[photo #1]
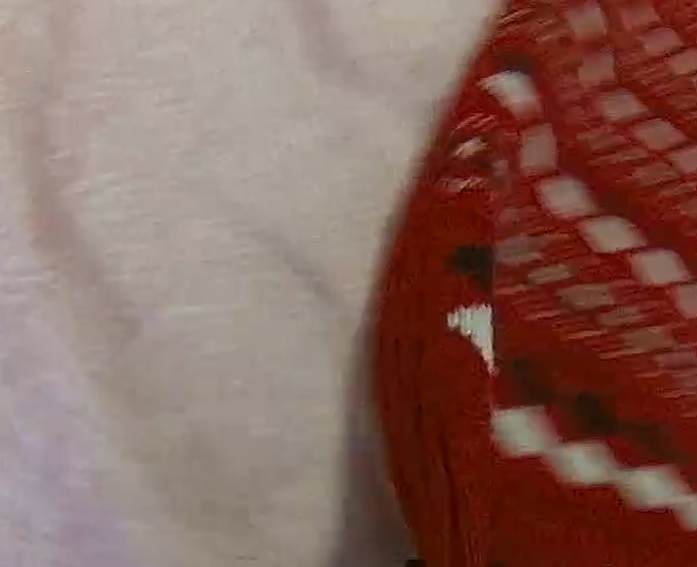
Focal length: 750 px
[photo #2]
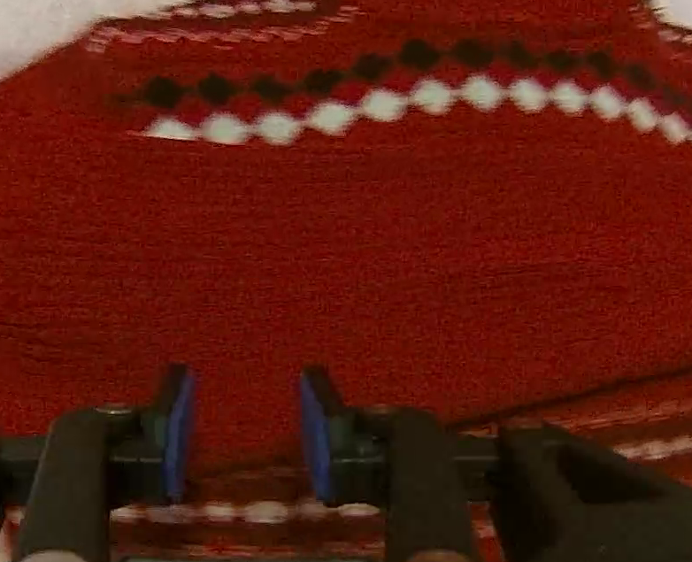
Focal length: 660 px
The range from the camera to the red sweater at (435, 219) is 23.6 cm.
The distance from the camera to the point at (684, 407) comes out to 22.3 cm.
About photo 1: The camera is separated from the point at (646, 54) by 33.2 cm.
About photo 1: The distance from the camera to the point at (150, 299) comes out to 16.2 cm.
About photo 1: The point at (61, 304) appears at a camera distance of 15.1 cm.
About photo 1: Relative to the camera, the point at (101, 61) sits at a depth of 18.0 cm.
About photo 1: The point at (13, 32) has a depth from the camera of 16.8 cm.
